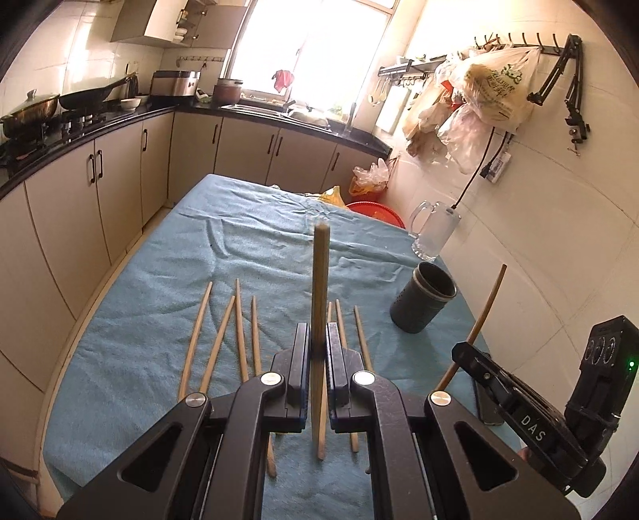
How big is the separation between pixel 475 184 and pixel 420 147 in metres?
0.461

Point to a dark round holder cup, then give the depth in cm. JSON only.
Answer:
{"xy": [423, 298], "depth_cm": 35.0}

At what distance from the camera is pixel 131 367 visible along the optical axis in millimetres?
196

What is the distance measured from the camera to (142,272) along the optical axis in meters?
0.295

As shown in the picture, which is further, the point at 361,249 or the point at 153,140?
the point at 153,140

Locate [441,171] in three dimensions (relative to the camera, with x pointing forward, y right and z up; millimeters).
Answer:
(889, 527, 401)

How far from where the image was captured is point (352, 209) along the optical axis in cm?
110.2

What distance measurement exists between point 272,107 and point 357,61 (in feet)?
2.669

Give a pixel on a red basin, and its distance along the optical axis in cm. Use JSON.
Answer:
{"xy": [374, 210], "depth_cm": 109.1}

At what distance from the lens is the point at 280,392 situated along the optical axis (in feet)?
0.245

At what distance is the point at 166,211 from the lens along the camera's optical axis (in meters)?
1.527

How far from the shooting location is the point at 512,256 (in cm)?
51.9

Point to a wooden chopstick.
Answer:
(320, 288)

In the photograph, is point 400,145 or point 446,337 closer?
point 446,337

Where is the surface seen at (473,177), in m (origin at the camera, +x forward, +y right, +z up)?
(0.687, 0.542, 0.308)

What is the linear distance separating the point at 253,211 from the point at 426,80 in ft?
4.295

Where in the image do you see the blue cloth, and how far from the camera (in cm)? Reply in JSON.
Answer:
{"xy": [160, 311], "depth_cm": 26.5}

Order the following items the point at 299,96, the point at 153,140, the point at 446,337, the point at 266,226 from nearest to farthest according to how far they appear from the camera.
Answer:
1. the point at 446,337
2. the point at 266,226
3. the point at 153,140
4. the point at 299,96

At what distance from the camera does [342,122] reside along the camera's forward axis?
1.775 m

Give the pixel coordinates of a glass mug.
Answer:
[435, 232]

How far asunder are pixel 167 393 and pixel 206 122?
61.44 inches

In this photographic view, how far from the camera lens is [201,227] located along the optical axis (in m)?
0.420
